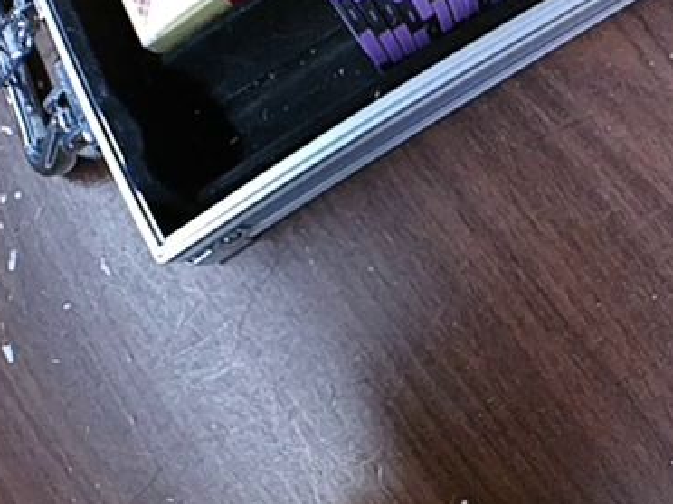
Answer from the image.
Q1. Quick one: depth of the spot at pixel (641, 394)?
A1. 148 millimetres

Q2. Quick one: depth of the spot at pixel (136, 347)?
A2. 183 millimetres

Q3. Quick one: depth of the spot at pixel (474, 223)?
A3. 161 millimetres

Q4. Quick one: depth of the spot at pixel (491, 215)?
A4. 160 millimetres

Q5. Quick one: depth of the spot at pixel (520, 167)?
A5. 158 millimetres

